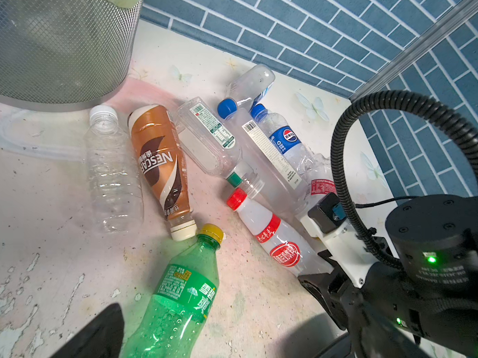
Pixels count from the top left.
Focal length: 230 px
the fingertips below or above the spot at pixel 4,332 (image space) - Above.
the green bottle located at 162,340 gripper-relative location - Left: 2.5 inches, down: 5.1 inches, forward: 2.6 inches.
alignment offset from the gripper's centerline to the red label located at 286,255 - Right: 3.0 inches, down: 6.0 inches.
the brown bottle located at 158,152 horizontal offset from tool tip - Left: 3.6 inches.
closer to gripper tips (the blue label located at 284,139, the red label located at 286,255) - The red label.
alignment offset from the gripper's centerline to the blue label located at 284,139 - Right: 3.7 inches, down: 1.7 inches.
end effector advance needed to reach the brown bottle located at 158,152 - 8.2 inches.
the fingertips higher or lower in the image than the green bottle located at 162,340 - Higher.
